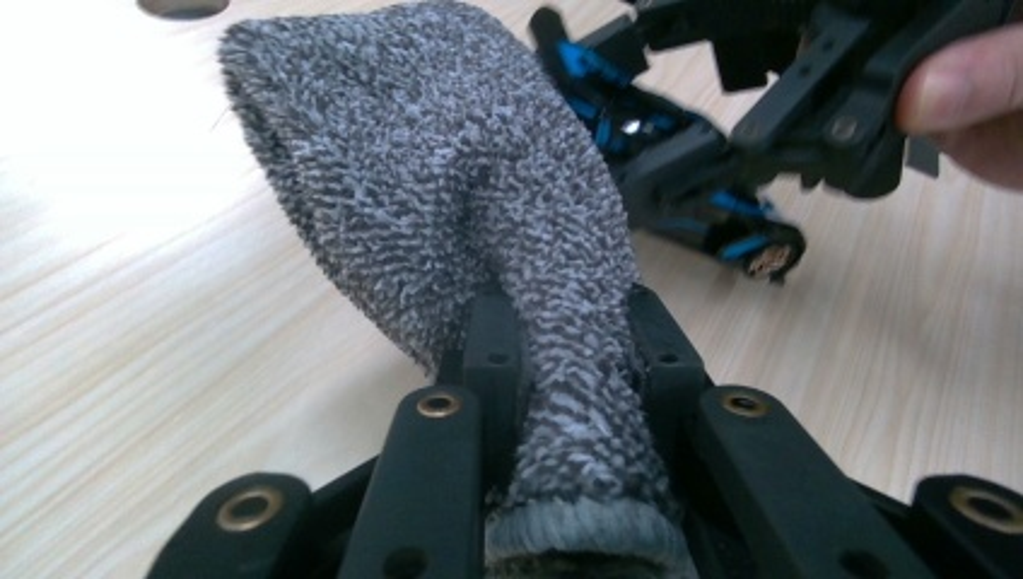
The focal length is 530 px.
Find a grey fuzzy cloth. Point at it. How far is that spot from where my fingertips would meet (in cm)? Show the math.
Where the fingertips would meet: pixel (556, 324), depth ≈ 11.4 cm
Grey fuzzy cloth: pixel (428, 155), depth ≈ 10.4 cm
Ahead = object depth - fingertip depth = 10.4 - 11.4 = -1.0 cm
Right of the fingertips ≈ -2.6 cm
Down from the fingertips ≈ -3.4 cm
Total distance = sqrt(ahead^2 + right^2 + down^2) = sqrt((-1.0)^2 + (-2.6)^2 + (-3.4)^2) = 4.4 cm
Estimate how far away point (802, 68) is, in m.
0.148
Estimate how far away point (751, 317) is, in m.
0.245
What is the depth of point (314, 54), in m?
0.105
